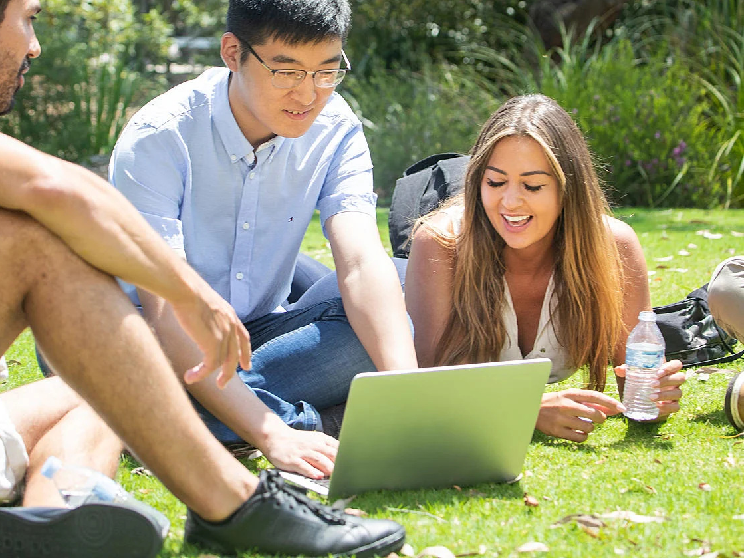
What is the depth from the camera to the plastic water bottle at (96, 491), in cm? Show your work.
Opposite edges: (43, 476), (164, 515)
Actual span across the view ≈ 28.4 cm
Apparent span = √((164 - 43)² + (515 - 476)²) = 127 px
Focal length ≈ 1020 px
Distance = focal length · actual span / apparent span = 1020 · 28.4 / 127 = 228.1 cm
